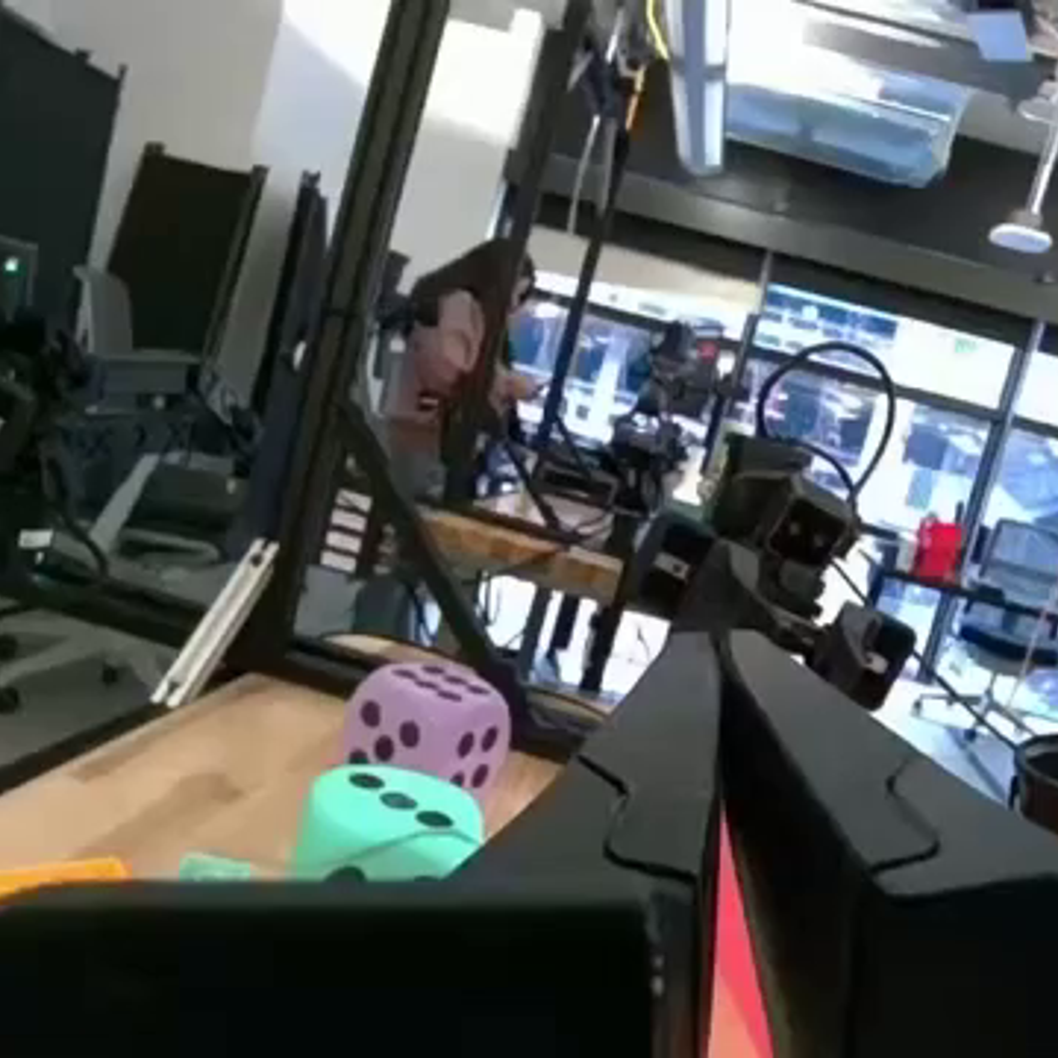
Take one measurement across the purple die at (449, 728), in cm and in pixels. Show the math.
Actual span: about 10.2 cm
Opposite edges: (350, 701), (506, 744)
Apparent span = sqrt((506 - 350)^2 + (744 - 701)^2) = 162 px
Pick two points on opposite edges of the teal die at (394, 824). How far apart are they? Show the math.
Actual span: about 7.9 cm
Opposite edges: (301, 824), (483, 824)
Apparent span = 483 - 301 = 182 px
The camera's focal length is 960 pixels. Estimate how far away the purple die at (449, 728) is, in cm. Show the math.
Depth = focal length * actual span / apparent span = 960 * 10.2 / 162 = 60.4 cm
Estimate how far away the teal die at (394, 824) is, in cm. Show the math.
Depth = focal length * actual span / apparent span = 960 * 7.9 / 182 = 41.7 cm
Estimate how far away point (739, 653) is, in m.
0.10
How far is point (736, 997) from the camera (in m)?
0.49
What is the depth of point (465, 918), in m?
0.04
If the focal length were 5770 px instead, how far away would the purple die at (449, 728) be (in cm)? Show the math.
Depth = focal length * actual span / apparent span = 5770 * 10.2 / 162 = 363.3 cm
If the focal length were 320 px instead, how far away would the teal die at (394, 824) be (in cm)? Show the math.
Depth = focal length * actual span / apparent span = 320 * 7.9 / 182 = 13.9 cm
